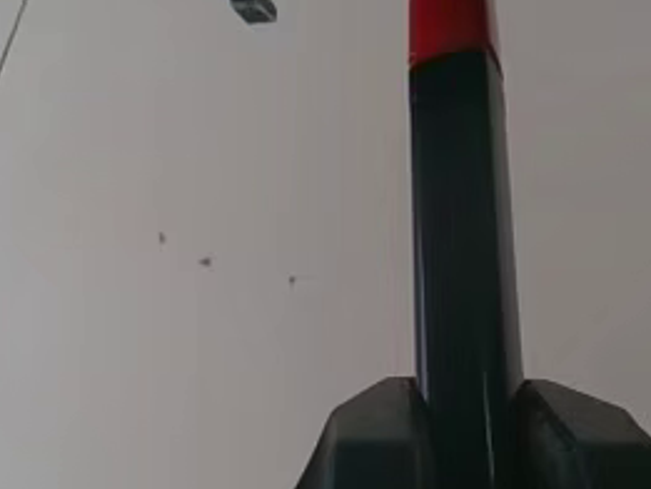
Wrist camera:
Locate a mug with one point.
Not found.
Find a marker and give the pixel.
462,260
